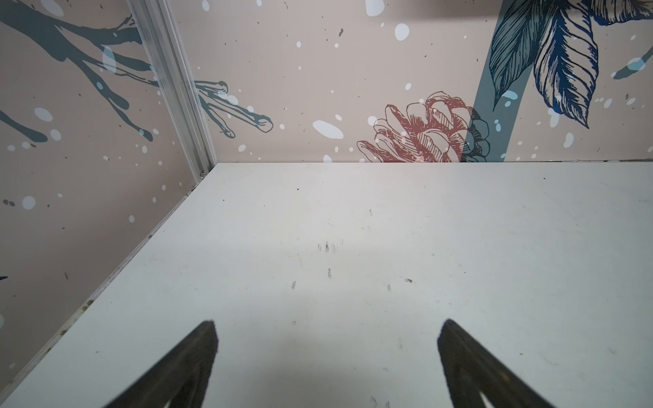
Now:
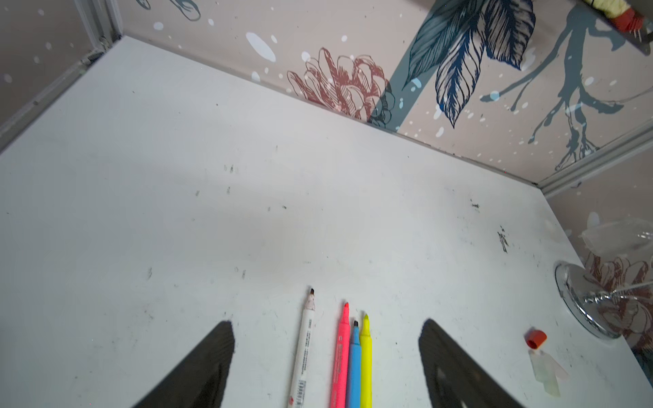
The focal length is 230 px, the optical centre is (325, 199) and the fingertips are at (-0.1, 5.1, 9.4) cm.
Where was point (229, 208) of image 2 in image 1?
[335, 296]
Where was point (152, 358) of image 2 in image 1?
out of view
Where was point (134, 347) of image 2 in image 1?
out of view
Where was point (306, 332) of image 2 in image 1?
out of view
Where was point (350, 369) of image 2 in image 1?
out of view
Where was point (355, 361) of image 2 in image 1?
out of view
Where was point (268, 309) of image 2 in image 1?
out of view
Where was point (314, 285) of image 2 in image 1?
out of view
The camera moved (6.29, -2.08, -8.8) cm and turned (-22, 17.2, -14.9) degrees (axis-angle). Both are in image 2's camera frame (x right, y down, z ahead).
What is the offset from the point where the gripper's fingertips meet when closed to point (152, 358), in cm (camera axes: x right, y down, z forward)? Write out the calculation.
Same point in image 1: out of view, so can't triangulate
Depth by eye ~ 22.2 cm
Right of the camera ~ -16.7 cm
Down from the camera ~ 14.4 cm
Offset = (right, down, depth) - fingertips = (-16.7, 14.4, 22.2) - (-0.1, 5.1, 9.4) = (-16.6, 9.3, 12.8) cm
Would closing now pinch that exact spot? no
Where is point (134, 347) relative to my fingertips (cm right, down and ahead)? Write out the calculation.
Same point in image 1: out of view, so can't triangulate
Depth by eye ~ 22.1 cm
Right of the camera ~ -18.3 cm
Down from the camera ~ 13.4 cm
Offset = (right, down, depth) - fingertips = (-18.3, 13.4, 22.1) - (-0.1, 5.1, 9.4) = (-18.2, 8.3, 12.7) cm
Would closing now pinch that exact spot? no
